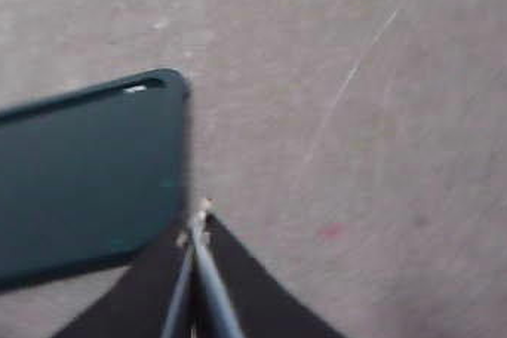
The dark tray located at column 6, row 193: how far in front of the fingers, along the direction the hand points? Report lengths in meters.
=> The dark tray located at column 6, row 193 is 0.227 m ahead.
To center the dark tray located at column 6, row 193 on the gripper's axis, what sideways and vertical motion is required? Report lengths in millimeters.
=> Move 105 mm left and 111 mm down.
